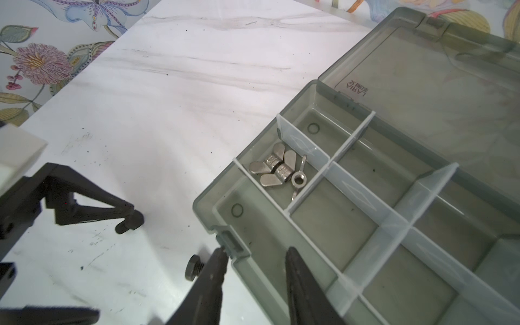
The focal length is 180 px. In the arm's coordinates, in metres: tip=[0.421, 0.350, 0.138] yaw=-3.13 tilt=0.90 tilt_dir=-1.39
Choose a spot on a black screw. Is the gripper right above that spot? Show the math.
Black screw: at (194, 267)
Spot straight below the gripper: (273, 246)
Offset right in the picture ≈ -0.086 m
Offset up in the picture ≈ -0.018 m
Picture right, in the arm's axes = (cos(yaw), sin(yaw)) = (cos(-3.13), sin(-3.13)) = (-1.000, -0.012)
Picture up, in the arm's axes = (-sin(yaw), cos(yaw)) = (0.012, -1.000)
Move = offset right · picture right + offset up · picture up = -0.086 · (-1.000, -0.012) + (-0.018) · (0.012, -1.000) = (0.086, 0.019) m
New position = tip + move = (0.421, 0.350) + (0.086, 0.019) = (0.507, 0.369) m
Length of the move = √(0.086² + 0.019²) = 0.088 m
Lined up (within 0.02 m)? 0.088 ≥ 0.02, so no
